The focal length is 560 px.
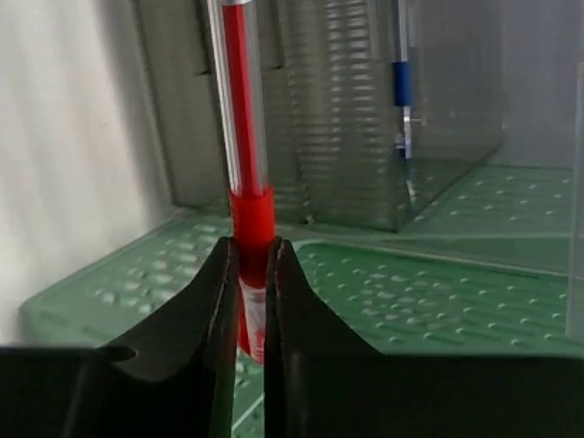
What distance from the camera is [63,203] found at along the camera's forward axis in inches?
11.78

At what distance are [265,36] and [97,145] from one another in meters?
0.117

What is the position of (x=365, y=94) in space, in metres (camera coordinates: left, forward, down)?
(-0.034, 0.260, -0.059)

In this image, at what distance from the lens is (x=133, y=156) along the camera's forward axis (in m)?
0.337

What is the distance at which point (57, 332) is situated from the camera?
271 mm

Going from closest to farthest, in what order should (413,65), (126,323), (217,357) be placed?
(217,357) < (126,323) < (413,65)

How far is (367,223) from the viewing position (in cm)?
28.8

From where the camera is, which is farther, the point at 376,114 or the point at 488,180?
the point at 488,180

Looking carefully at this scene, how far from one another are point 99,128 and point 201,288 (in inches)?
9.32

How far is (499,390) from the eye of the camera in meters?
0.033

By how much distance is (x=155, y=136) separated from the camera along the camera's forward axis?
1.143ft

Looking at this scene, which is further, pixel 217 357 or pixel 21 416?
pixel 217 357

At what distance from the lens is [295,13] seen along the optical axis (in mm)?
261

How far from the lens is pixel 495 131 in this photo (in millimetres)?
390

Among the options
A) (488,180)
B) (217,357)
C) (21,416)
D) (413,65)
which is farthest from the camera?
(413,65)

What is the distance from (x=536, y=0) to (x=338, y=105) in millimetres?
187

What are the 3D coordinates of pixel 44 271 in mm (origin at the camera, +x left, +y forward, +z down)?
(132, 294, 28)

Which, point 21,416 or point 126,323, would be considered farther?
point 126,323

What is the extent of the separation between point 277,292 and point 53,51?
0.789 feet

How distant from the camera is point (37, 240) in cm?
28.9

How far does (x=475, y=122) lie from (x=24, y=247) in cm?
30.4

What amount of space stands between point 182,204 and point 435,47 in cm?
21.2

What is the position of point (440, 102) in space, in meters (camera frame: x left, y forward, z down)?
(-0.109, 0.408, -0.086)
